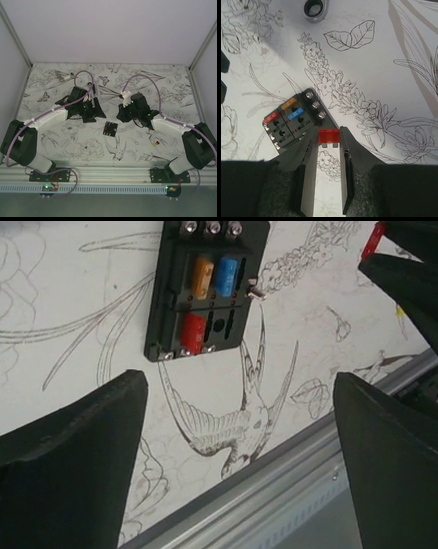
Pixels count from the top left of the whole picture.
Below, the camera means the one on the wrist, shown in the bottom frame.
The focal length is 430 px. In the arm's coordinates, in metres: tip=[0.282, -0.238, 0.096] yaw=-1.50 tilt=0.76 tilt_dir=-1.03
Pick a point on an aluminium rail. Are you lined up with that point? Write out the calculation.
Aluminium rail: at (329, 457)
Spot straight below the gripper: (109, 290)
Offset right in the picture ≈ 0.215 m
Offset up in the picture ≈ -0.282 m
Picture right, in the arm's axes = (cos(yaw), sin(yaw)) = (cos(-1.50), sin(-1.50)) = (0.071, -0.997)
Picture up, in the arm's axes = (-sin(yaw), cos(yaw)) = (0.997, 0.071)
Move = offset right · picture right + offset up · picture up = 0.215 · (0.071, -0.997) + (-0.282) · (0.997, 0.071) = (-0.266, -0.234) m
Target = tip + move = (0.282, -0.238) + (-0.266, -0.234) = (0.016, -0.472) m
Length of the move = √((-0.266)² + (-0.234)²) = 0.354 m
Lined up (within 0.02 m)? 0.354 ≥ 0.02, so no
